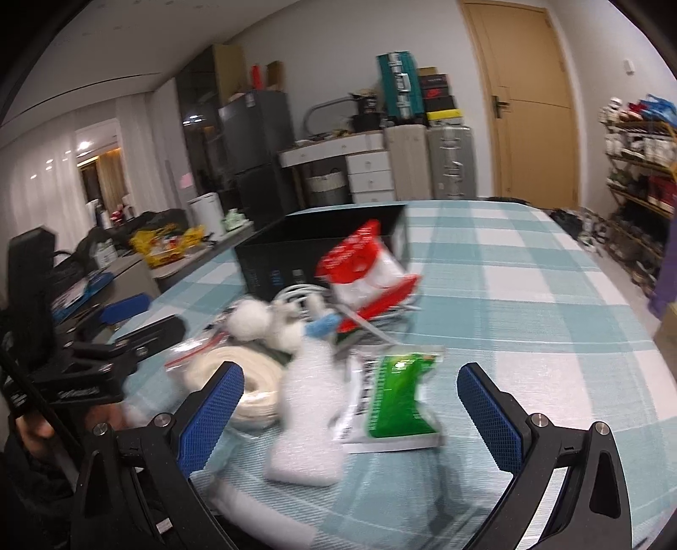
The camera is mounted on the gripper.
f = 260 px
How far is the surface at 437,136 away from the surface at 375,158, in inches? about 20.7 in
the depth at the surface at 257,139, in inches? about 79.1 in
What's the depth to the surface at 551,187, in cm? about 171.6 cm
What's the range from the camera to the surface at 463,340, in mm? about 191 mm
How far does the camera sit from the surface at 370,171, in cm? about 190.5 cm
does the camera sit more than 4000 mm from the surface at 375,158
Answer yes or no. no
